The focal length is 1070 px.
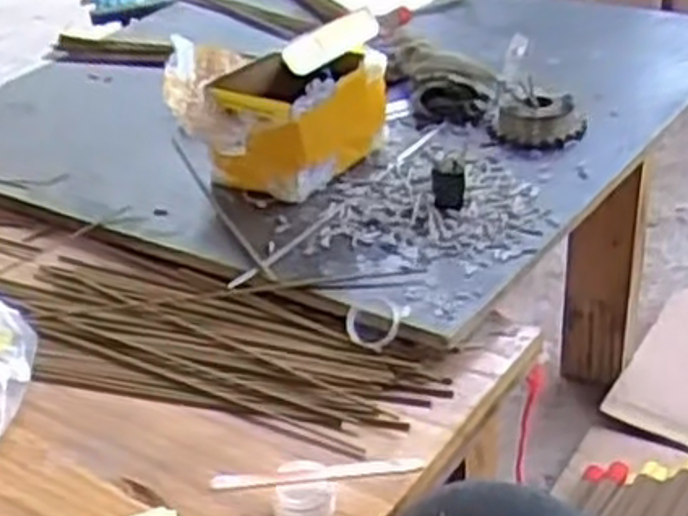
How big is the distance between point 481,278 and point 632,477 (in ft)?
1.59

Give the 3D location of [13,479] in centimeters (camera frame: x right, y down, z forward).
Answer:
(-20.7, 13.9, 65.7)

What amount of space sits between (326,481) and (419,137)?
475mm

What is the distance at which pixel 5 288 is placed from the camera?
84.4 centimetres

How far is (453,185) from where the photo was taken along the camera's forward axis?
85.3cm

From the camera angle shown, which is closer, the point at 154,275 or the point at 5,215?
the point at 154,275

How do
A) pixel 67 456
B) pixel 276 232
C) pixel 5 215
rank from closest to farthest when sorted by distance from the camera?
pixel 67 456 → pixel 276 232 → pixel 5 215

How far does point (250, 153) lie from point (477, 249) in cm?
20.7

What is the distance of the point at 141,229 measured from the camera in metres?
0.88

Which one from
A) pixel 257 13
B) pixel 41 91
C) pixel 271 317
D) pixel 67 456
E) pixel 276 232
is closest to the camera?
pixel 67 456

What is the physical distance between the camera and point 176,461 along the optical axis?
0.66 meters

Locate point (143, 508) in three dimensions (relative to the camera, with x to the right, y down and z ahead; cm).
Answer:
(-11.9, 14.9, 62.7)

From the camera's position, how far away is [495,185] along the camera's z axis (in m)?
0.90

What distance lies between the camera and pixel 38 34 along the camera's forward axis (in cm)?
270.2

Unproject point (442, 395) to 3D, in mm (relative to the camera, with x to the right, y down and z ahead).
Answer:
(64, 90, 700)

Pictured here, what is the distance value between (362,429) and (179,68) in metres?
0.41

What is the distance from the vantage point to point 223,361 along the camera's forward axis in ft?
2.44

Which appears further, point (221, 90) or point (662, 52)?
point (662, 52)

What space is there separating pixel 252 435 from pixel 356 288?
5.99 inches

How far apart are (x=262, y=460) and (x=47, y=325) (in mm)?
227

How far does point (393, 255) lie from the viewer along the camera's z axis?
0.81 metres

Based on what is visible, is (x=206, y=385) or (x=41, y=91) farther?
(x=41, y=91)

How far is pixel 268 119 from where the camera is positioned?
877mm
